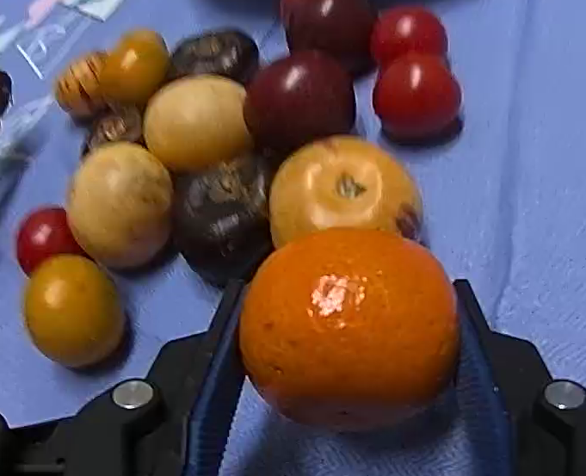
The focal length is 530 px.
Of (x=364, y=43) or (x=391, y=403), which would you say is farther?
(x=364, y=43)

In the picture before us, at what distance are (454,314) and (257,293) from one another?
39 mm

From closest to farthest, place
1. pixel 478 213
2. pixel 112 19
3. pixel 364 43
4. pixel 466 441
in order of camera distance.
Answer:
pixel 466 441 → pixel 478 213 → pixel 364 43 → pixel 112 19

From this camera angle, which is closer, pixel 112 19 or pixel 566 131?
pixel 566 131

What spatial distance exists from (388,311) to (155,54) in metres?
0.191

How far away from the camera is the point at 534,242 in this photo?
0.147 m

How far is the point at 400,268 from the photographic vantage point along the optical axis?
99 mm

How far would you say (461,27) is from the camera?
21.0 centimetres

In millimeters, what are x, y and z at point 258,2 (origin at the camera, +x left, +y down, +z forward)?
(21, -132, 277)

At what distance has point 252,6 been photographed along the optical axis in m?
0.276

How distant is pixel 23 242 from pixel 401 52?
16.5 centimetres

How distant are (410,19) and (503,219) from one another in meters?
0.086

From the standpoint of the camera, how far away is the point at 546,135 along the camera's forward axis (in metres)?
0.165

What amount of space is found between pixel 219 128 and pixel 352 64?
0.203ft

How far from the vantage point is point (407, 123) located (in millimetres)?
173

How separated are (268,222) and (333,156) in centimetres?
3.4

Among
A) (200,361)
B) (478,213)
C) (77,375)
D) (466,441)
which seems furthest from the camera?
(77,375)

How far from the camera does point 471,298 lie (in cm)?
10.6

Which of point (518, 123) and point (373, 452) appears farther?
point (518, 123)

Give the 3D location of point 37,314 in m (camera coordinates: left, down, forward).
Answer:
(0.085, 0.028, 0.161)

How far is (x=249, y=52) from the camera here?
0.227 metres

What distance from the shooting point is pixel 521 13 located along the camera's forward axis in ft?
0.661

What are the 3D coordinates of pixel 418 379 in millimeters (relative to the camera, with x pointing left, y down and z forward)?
(-23, 27, 94)
